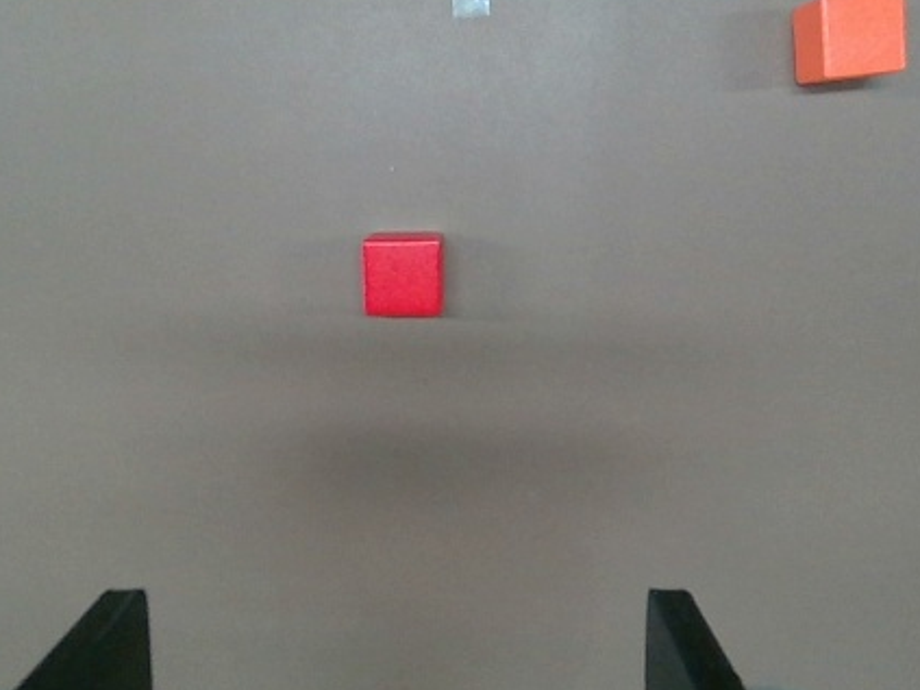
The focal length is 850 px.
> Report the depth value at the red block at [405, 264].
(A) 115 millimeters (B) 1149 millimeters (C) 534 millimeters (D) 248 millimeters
C
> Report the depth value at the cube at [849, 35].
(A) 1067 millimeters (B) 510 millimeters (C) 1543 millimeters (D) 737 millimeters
B
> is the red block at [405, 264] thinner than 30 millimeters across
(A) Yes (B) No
B
